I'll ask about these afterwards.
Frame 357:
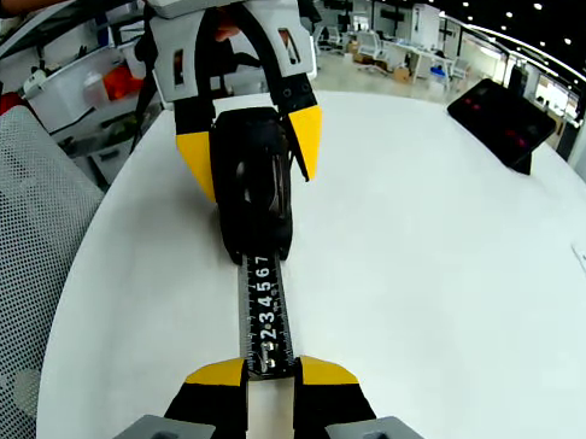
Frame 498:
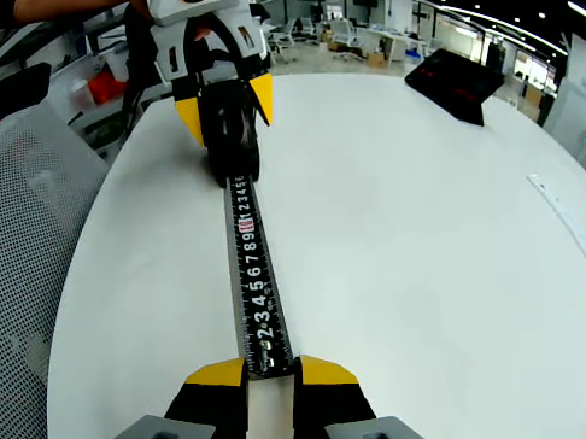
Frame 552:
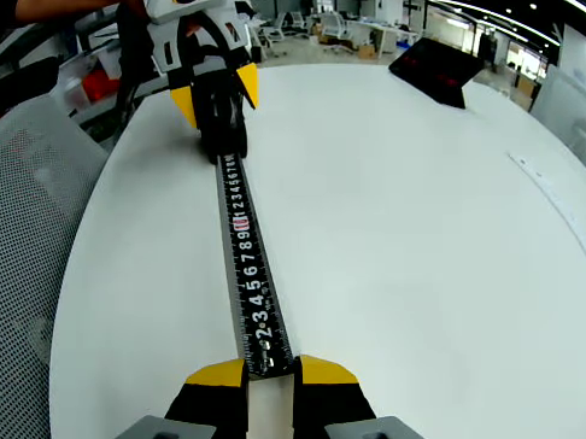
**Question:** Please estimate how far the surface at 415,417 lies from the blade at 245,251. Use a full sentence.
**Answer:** The surface at 415,417 and the blade at 245,251 sit about 14.4cm from each other.

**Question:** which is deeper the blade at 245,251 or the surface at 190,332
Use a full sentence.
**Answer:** Of the pair the blade at 245,251 and the surface at 190,332, the one farther out is the blade at 245,251.

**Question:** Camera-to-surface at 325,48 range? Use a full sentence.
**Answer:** The surface at 325,48 is at a depth of 366.7cm.

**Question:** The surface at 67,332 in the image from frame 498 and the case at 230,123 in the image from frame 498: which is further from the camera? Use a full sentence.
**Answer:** Of the surface at 67,332 in the image from frame 498 and the case at 230,123 in the image from frame 498, the one sitting further away is the case at 230,123 in the image from frame 498.

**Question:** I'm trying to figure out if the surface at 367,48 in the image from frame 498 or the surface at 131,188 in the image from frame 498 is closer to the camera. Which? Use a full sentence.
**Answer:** Depth-wise, of the surface at 367,48 in the image from frame 498 and the surface at 131,188 in the image from frame 498, the nearer is the surface at 131,188 in the image from frame 498.

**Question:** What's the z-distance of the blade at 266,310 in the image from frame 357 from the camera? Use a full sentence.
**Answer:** The blade at 266,310 in the image from frame 357 is at a depth of 13.1cm.

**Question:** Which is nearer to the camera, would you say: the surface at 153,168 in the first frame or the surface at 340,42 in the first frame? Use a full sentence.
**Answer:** Of the surface at 153,168 in the first frame and the surface at 340,42 in the first frame, nearest the camera position is the surface at 153,168 in the first frame.

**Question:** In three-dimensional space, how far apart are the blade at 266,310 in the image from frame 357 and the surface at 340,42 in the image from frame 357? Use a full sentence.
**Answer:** The estimated distance from the surface at 340,42 in the image from frame 357 to the blade at 266,310 in the image from frame 357 is 539.1cm.

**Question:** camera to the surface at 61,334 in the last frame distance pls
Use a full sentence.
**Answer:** The distance from the camera to the surface at 61,334 in the last frame comes out to 11.4cm.

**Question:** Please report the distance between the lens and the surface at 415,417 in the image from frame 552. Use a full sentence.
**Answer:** The distance from the camera to the surface at 415,417 in the image from frame 552 is 9.3cm.

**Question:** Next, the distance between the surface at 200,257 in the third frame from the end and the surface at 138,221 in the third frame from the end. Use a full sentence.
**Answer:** Between the surface at 200,257 in the third frame from the end and the surface at 138,221 in the third frame from the end, the distance is 8.1cm.

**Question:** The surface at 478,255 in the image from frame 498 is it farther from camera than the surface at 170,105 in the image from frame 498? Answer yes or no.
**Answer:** No.

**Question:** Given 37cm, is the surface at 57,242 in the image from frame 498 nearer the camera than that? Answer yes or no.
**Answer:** Yes.

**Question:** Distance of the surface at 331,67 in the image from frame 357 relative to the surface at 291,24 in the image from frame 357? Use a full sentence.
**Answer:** Taking depth into account, the surface at 291,24 in the image from frame 357 and the surface at 331,67 in the image from frame 357 are 423.4cm apart.

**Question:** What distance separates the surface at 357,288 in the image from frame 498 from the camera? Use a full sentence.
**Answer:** Judging by eye, the surface at 357,288 in the image from frame 498 is 15.2cm from the camera.

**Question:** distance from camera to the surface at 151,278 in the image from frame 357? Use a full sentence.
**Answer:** Looking through the camera, the surface at 151,278 in the image from frame 357 is about 15.5cm away.

